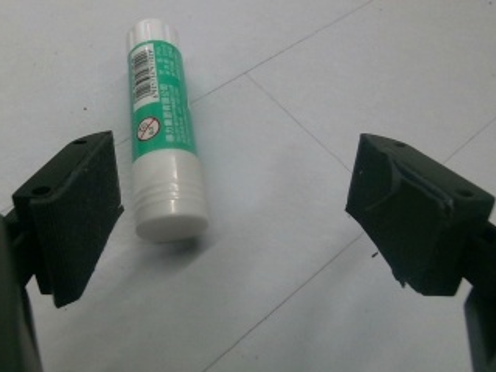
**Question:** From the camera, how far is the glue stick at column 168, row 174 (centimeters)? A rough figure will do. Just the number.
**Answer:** 11

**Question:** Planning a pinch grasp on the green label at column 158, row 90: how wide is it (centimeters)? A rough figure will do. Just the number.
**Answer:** 2

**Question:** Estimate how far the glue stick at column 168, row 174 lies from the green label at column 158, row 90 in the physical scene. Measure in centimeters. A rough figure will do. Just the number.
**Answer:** 4

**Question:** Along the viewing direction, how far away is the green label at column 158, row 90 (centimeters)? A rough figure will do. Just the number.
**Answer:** 13

